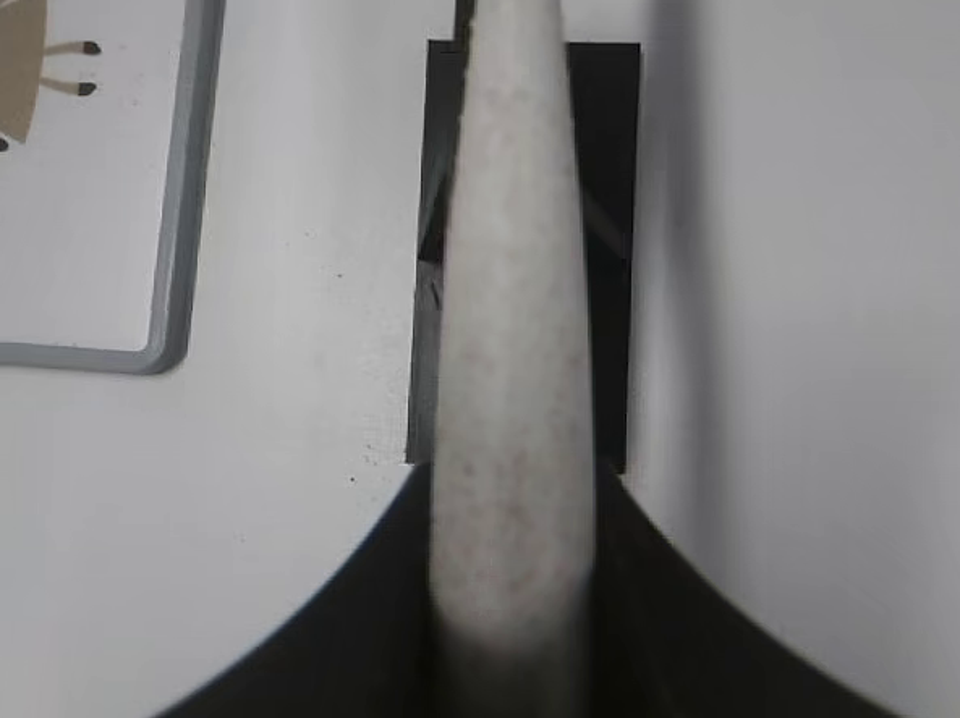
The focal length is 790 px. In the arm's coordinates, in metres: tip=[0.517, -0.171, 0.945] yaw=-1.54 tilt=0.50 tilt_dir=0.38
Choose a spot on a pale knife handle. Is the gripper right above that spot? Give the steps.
Pale knife handle: at (509, 324)
Spot straight below the gripper: (513, 524)
Error right in the image ≈ 0.006 m
Error up in the image ≈ 0.028 m
Image right, in the arm's axes = (cos(yaw), sin(yaw)) = (cos(-1.54), sin(-1.54)) = (0.031, -1.000)
Image up, in the arm's axes = (-sin(yaw), cos(yaw)) = (1.000, 0.031)
Move = error right × image right + error up × image up = 0.006 × (0.031, -1.000) + 0.028 × (1.000, 0.031) = (0.028, -0.005) m
Target = tip + move = (0.517, -0.171) + (0.028, -0.005) = (0.545, -0.176) m
Length of the move = √(0.028² + (-0.005)²) = 0.028 m
Lined up (within 0.02 m)? 0.028 ≥ 0.02, so no
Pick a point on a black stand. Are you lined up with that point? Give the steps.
Black stand: at (614, 243)
Spot straight below the gripper: (513, 524)
Error right in the image ≈ 0.011 m
Error up in the image ≈ 0.067 m
Image right, in the arm's axes = (cos(yaw), sin(yaw)) = (cos(-1.54), sin(-1.54)) = (0.031, -1.000)
Image up, in the arm's axes = (-sin(yaw), cos(yaw)) = (1.000, 0.031)
Move = error right × image right + error up × image up = 0.011 × (0.031, -1.000) + 0.067 × (1.000, 0.031) = (0.067, -0.009) m
Target = tip + move = (0.517, -0.171) + (0.067, -0.009) = (0.584, -0.180) m
Length of the move = √(0.067² + (-0.009)²) = 0.068 m
Lined up (within 0.02 m)? 0.068 ≥ 0.02, so no
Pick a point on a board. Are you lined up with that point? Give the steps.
Board: at (99, 243)
Spot straight below the gripper: (513, 524)
Error right in the image ≈ -0.179 m
Error up in the image ≈ 0.076 m
Image right, in the arm's axes = (cos(yaw), sin(yaw)) = (cos(-1.54), sin(-1.54)) = (0.031, -1.000)
Image up, in the arm's axes = (-sin(yaw), cos(yaw)) = (1.000, 0.031)
Move = error right × image right + error up × image up = -0.179 × (0.031, -1.000) + 0.076 × (1.000, 0.031) = (0.070, 0.181) m
Target = tip + move = (0.517, -0.171) + (0.070, 0.181) = (0.587, 0.010) m
Length of the move = √(0.070² + 0.181²) = 0.194 m
Lined up (within 0.02 m)? 0.194 ≥ 0.02, so no
